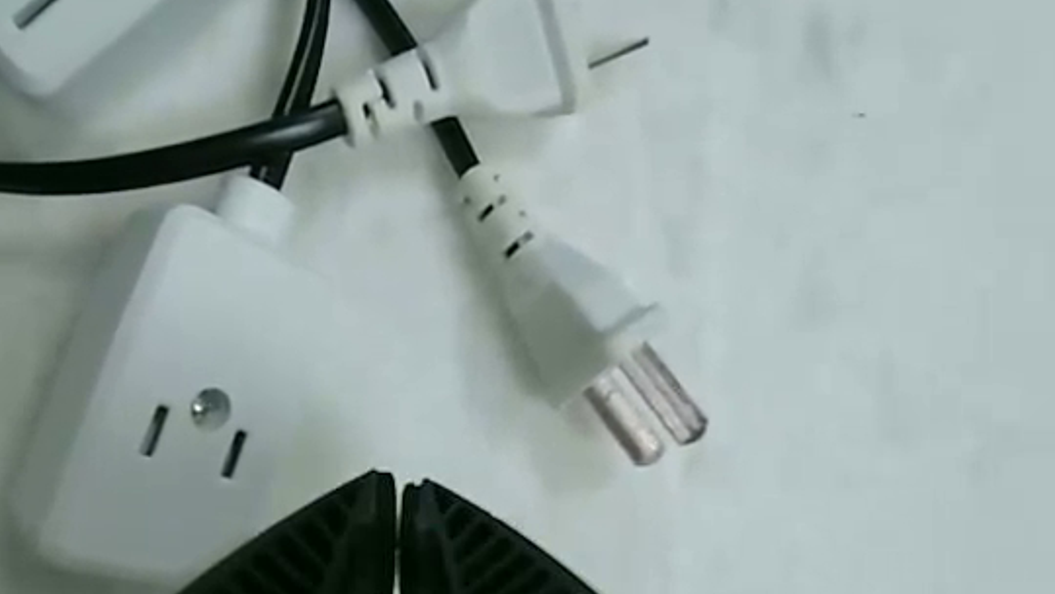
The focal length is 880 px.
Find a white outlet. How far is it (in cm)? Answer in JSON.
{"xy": [176, 405], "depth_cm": 11.3}
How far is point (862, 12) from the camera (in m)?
0.150
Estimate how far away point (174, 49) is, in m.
0.135
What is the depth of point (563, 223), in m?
0.144
